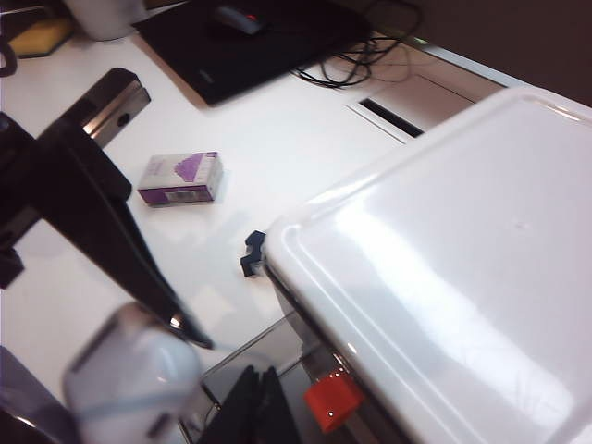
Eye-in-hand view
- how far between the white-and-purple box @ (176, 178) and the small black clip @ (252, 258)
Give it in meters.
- Close to 0.135m.
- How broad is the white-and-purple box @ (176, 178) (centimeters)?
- Around 5.3cm across.
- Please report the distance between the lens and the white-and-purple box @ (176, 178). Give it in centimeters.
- The depth is 42.6cm.
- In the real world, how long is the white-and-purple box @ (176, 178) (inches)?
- Approximately 3.2in.
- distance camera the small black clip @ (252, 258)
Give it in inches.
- I'd say 13.9in.
